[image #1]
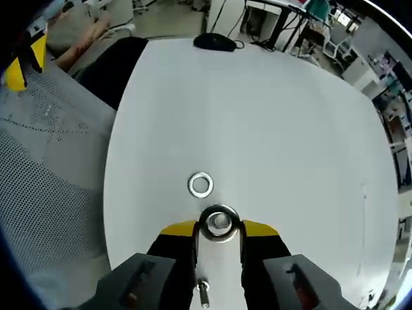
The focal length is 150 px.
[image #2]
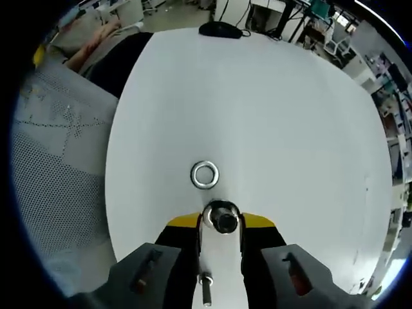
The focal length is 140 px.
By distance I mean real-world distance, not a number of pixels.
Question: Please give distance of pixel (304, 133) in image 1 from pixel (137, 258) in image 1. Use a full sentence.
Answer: Going straight from pixel (304, 133) in image 1 to pixel (137, 258) in image 1 covers 32 cm.

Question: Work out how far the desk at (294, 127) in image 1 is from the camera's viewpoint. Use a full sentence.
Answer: Measured from the camera, the desk at (294, 127) in image 1 is 26 cm away.

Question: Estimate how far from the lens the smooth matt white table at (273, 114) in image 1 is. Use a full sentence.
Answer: From the look of it, the smooth matt white table at (273, 114) in image 1 is 26 cm from the camera.

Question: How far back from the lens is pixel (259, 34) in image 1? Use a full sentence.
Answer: From where the picture was taken, pixel (259, 34) in image 1 is about 145 cm away.

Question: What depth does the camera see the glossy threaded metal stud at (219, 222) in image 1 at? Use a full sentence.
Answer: The glossy threaded metal stud at (219, 222) in image 1 sits 13 cm from the camera.

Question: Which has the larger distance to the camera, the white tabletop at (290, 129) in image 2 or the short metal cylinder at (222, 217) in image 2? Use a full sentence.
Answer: From the camera's viewpoint, the farther of the white tabletop at (290, 129) in image 2 and the short metal cylinder at (222, 217) in image 2 is the white tabletop.

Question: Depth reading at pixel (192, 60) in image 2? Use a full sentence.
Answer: From the look of it, pixel (192, 60) in image 2 is 22 cm from the camera.

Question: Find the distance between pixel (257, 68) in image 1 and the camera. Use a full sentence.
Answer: Pixel (257, 68) in image 1 appears at a camera distance of 31 cm.

